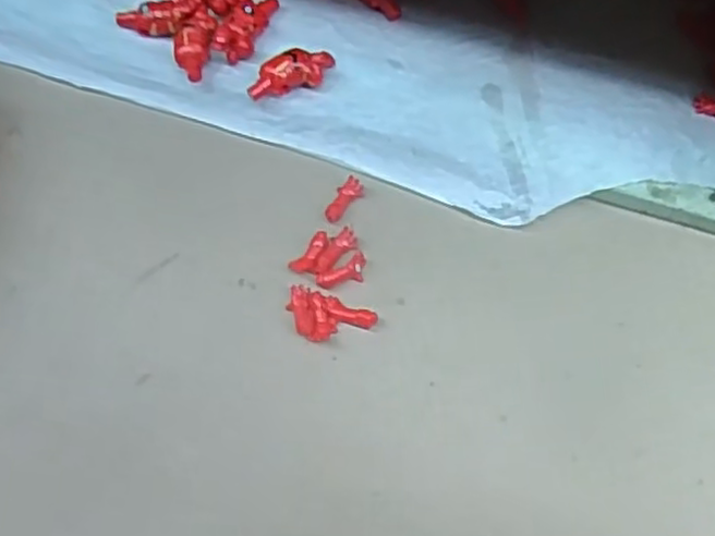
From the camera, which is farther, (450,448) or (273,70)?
(273,70)

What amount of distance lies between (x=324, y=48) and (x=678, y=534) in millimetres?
260

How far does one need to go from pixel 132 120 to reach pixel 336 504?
20.1 cm

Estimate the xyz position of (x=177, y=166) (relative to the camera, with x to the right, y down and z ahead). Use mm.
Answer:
(-83, -47, 358)

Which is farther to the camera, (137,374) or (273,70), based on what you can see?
(273,70)

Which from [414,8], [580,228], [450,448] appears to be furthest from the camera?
[414,8]

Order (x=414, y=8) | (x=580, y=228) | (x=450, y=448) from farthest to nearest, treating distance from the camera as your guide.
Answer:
(x=414, y=8), (x=580, y=228), (x=450, y=448)

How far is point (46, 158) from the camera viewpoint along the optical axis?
0.362 meters

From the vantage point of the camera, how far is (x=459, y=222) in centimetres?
33.8

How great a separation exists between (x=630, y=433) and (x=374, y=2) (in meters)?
0.229

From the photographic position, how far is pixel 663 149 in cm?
33.2

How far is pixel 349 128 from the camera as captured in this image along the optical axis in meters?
0.354

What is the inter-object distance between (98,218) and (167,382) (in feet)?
0.275

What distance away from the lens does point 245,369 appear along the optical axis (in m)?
0.315

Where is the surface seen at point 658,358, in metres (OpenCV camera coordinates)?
(0.122, 0.037, 0.306)

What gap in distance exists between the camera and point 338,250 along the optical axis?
0.333 meters

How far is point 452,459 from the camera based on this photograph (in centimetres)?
29.7

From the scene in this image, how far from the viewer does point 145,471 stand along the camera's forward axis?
30.0cm

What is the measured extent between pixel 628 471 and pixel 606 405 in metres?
0.026

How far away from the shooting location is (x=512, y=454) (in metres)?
0.295

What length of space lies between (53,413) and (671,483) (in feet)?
0.793

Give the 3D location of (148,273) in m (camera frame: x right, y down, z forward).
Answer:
(-0.090, 0.003, 0.335)
